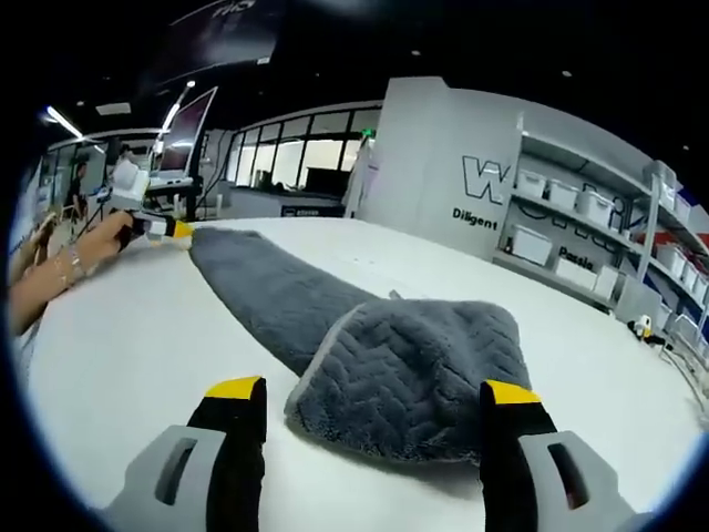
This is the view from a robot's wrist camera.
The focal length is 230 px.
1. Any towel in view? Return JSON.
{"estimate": true}
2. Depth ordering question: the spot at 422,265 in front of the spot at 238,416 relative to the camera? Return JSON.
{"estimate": false}
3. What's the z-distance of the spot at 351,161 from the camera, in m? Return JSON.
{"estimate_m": 3.629}
